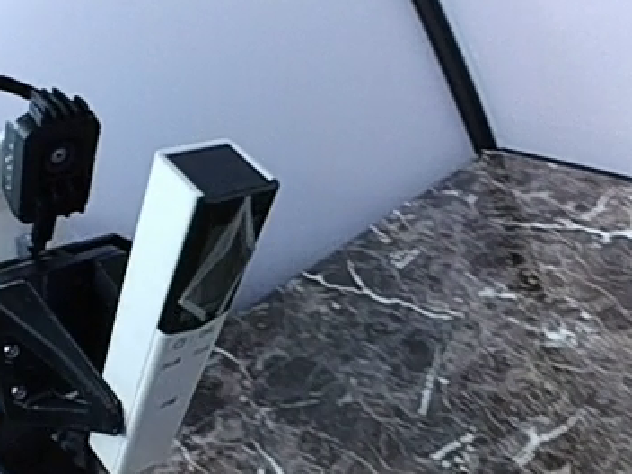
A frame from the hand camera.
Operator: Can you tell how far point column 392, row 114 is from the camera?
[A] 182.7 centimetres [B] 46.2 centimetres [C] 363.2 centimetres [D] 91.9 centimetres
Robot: D
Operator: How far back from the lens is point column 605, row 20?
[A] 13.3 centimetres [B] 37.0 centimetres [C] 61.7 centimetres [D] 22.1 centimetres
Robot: C
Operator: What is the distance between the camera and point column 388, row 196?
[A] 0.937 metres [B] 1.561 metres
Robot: A
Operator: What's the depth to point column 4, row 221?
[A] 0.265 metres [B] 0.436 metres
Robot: A
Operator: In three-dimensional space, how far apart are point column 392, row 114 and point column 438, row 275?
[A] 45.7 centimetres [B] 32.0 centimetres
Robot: B
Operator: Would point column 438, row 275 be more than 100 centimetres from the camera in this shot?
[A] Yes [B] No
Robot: B
